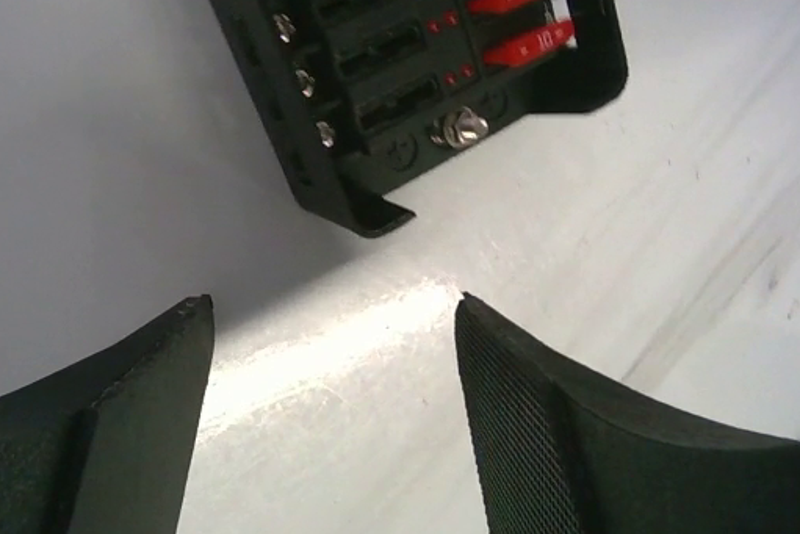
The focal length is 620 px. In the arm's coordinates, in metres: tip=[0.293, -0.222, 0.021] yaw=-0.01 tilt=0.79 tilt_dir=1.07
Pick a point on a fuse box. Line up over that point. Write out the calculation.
Fuse box: pixel (412, 25)
Where the gripper would land: (287, 288)
Offset right in the picture ≈ 0.019 m
Offset up in the picture ≈ 0.064 m
Picture right, in the arm's axes = (cos(yaw), sin(yaw)) = (cos(-0.01), sin(-0.01)) = (1.000, -0.010)
Picture up, in the arm's axes = (-sin(yaw), cos(yaw)) = (0.010, 1.000)
Move = offset right · picture right + offset up · picture up = 0.019 · (1.000, -0.010) + 0.064 · (0.010, 1.000) = (0.020, 0.064) m
New position = tip + move = (0.293, -0.222) + (0.020, 0.064) = (0.313, -0.158) m
Length of the move = √(0.020² + 0.064²) = 0.067 m
Already lined up (within 0.02 m)? 0.067 ≥ 0.02, so no
